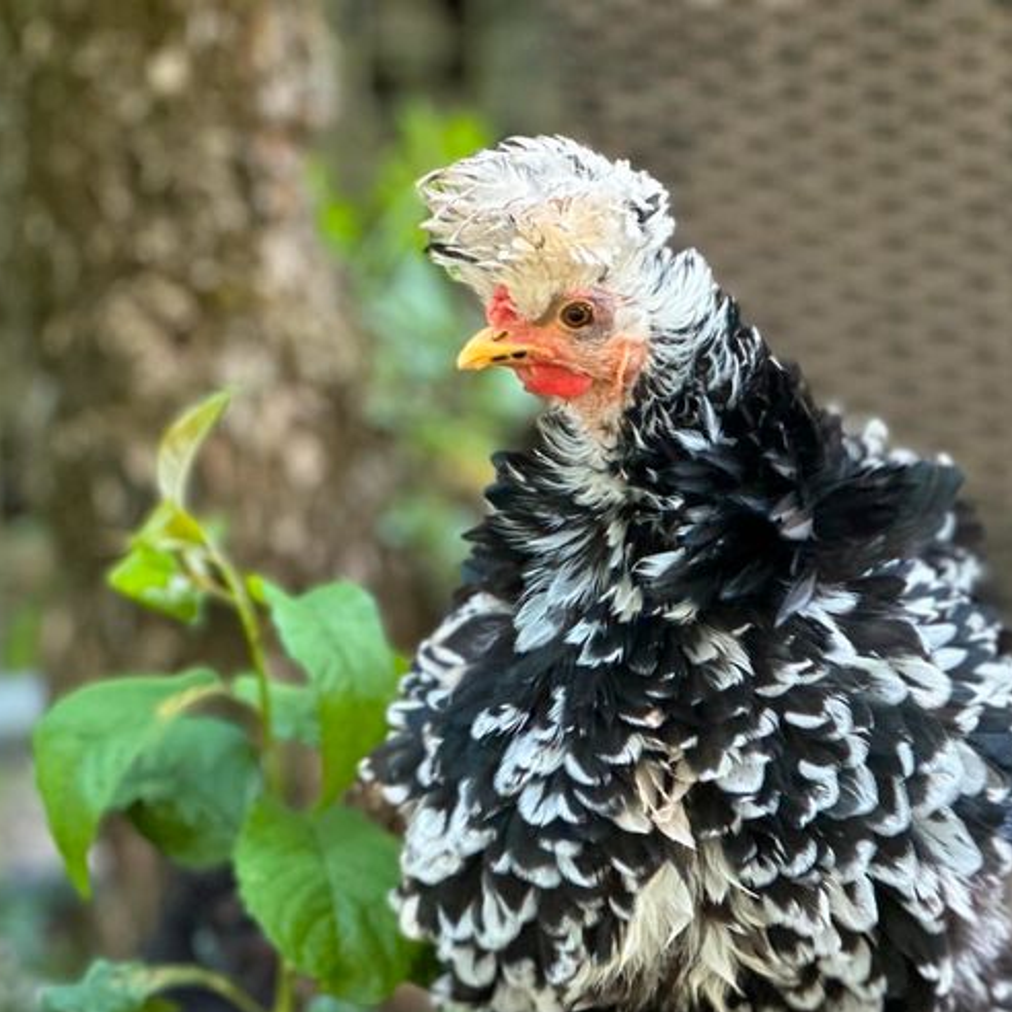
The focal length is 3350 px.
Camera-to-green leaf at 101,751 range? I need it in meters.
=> The depth is 0.931 m.
